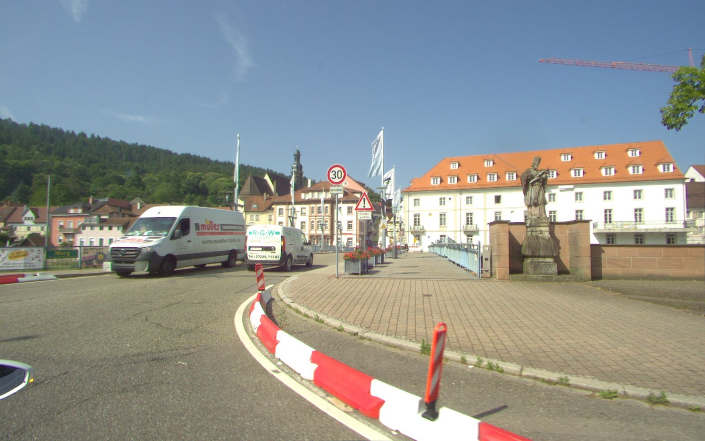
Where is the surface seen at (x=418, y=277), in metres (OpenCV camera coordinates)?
(2.01, 1.47, 11.01)

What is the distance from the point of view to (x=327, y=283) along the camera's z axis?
978 cm

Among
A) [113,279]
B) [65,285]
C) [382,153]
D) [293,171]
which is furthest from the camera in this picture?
[293,171]

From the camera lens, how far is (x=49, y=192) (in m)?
13.8

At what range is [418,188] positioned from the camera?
2550 inches

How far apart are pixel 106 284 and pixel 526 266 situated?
39.0ft

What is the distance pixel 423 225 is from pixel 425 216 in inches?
64.7

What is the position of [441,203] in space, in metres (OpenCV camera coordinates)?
(15.56, -4.05, 63.11)

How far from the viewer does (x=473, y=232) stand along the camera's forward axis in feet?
200

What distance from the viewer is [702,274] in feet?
31.9

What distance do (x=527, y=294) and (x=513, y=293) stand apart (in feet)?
0.95

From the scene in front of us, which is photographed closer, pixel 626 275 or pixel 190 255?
pixel 626 275

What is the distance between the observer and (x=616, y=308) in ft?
23.4

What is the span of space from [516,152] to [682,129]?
2314 inches

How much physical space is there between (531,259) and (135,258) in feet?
40.9

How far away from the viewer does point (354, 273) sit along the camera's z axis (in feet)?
40.0

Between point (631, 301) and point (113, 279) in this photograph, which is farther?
point (113, 279)

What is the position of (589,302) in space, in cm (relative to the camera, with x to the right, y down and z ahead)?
(496, 152, 756)

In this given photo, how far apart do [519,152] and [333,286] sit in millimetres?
65948

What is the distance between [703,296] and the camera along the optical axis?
292 inches

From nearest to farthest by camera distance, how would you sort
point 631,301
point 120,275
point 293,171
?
point 631,301
point 120,275
point 293,171

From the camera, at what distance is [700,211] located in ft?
226

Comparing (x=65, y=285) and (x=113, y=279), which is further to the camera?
(x=113, y=279)
